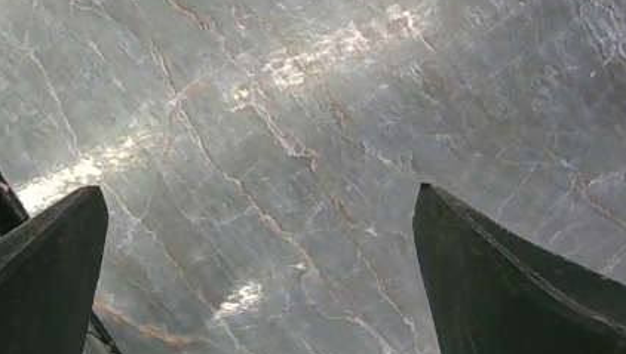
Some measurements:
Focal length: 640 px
<question>Let me check the distance from the surface at column 107, row 154 to the surface at column 15, row 6. I need it in centimeters. Digits only.</question>
<answer>9</answer>
<question>What's the depth of the surface at column 540, row 227 in this frame (centimeters)? Digits only.</question>
<answer>28</answer>
<question>What's the depth to the surface at column 15, row 6 (centimeters)? Digits only.</question>
<answer>31</answer>
<question>Which is the far one, the surface at column 450, row 54 or the surface at column 107, row 154?</question>
<answer>surface at column 107, row 154</answer>
<question>Depth reading at the surface at column 344, row 338 (centimeters)? Digits only.</question>
<answer>34</answer>
